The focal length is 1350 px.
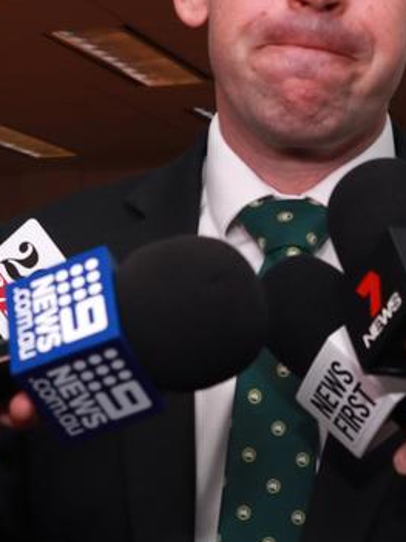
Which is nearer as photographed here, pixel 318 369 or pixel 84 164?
pixel 318 369

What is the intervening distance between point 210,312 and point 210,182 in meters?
0.56

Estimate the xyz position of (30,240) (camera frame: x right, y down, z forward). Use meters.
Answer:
(-0.16, -0.03, 1.25)

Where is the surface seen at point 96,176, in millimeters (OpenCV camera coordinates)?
(-935, -824, 12036)

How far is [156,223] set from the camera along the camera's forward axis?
1.49 meters

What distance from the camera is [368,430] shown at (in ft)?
3.67

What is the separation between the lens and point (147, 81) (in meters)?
8.79

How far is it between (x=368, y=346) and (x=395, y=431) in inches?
14.8

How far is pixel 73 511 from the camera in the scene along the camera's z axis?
136 cm

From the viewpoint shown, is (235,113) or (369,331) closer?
(369,331)

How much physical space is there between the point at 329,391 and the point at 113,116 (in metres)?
8.80

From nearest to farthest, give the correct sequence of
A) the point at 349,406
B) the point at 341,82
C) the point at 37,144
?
the point at 349,406, the point at 341,82, the point at 37,144

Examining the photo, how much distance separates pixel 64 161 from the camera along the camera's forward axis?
11.6m

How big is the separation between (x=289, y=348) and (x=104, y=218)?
0.41 metres

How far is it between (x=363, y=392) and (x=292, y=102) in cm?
43

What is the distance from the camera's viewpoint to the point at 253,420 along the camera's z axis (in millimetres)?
1358

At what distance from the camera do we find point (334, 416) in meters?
1.14

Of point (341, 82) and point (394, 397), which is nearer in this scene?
point (394, 397)

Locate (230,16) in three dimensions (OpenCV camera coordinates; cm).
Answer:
(3, -28, 149)

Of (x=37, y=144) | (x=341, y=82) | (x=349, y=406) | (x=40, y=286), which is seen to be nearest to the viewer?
(x=40, y=286)

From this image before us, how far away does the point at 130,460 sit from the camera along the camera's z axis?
136 centimetres

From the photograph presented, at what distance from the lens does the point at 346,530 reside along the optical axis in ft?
4.22

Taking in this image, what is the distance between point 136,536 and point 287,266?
325mm
